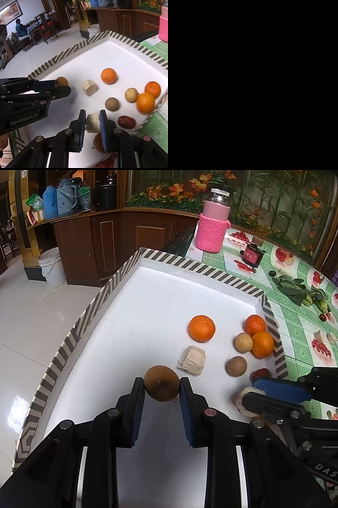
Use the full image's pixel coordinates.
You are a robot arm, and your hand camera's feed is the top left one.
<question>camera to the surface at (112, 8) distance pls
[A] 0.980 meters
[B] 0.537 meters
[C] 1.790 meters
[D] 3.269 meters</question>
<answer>[A] 0.980 meters</answer>
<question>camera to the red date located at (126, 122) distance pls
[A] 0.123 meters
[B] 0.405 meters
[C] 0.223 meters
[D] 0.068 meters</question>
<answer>[A] 0.123 meters</answer>
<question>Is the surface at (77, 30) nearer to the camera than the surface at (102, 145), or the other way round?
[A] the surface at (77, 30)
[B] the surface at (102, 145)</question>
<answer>[B] the surface at (102, 145)</answer>
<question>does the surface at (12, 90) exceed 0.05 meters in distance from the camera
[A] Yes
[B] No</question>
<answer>[A] Yes</answer>
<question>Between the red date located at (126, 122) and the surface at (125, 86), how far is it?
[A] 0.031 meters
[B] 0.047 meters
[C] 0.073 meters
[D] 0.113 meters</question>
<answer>[C] 0.073 meters</answer>
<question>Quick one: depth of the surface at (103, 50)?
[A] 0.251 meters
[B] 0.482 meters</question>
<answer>[A] 0.251 meters</answer>
